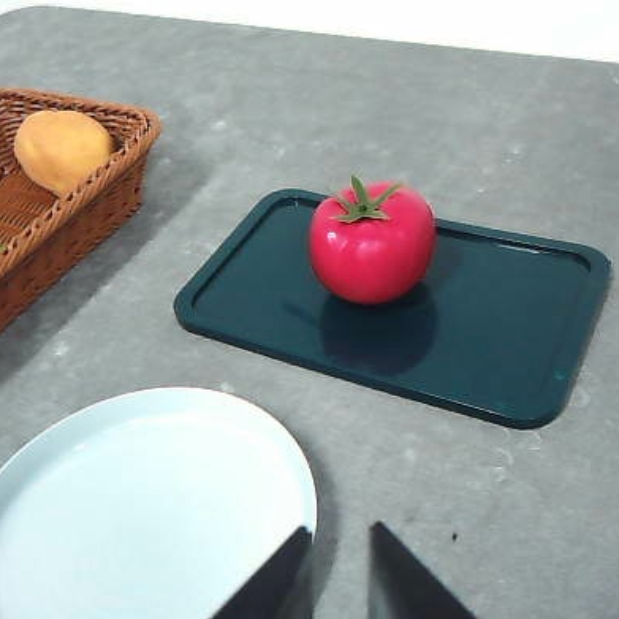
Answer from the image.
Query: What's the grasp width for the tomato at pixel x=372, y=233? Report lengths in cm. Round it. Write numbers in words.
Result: eight centimetres
